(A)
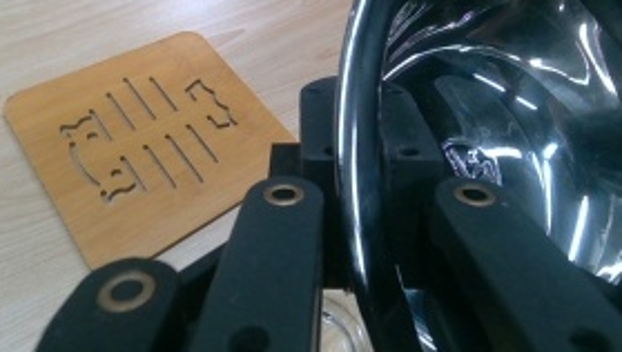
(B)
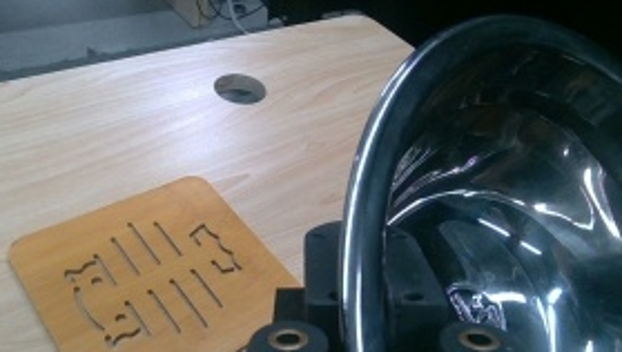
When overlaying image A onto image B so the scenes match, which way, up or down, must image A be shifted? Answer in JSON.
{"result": "down"}
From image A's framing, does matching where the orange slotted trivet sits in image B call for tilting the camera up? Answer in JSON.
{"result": "yes"}
